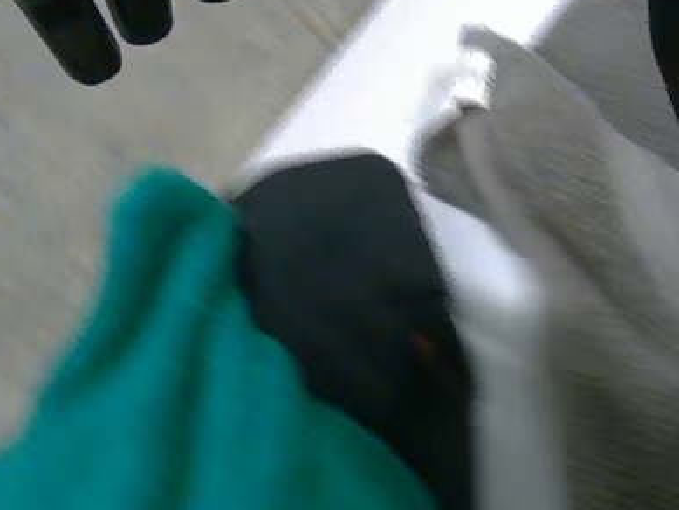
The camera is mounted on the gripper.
> Which object has the greater depth, the spot at pixel <322, 23> or the spot at pixel <67, 404>?
spot at pixel <322, 23>
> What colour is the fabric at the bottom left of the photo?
It is teal green.
> Need depth of the spot at pixel <229, 500> from the camera. Report lengths in inches. Number only.
8.1
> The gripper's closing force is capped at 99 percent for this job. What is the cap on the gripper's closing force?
The closing force is capped at 99 percent.
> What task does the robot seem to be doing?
It seems to be handling or sorting pieces of cloth.
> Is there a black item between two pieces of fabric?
Yes, a black item lies between two pieces of fabric.
> What's the distance from my viewpoint to the spot at pixel <302, 505> (inches)? Number only.
7.8
> Under 3.7 inches from the camera, the green cloth located at <238, 493>?
nope
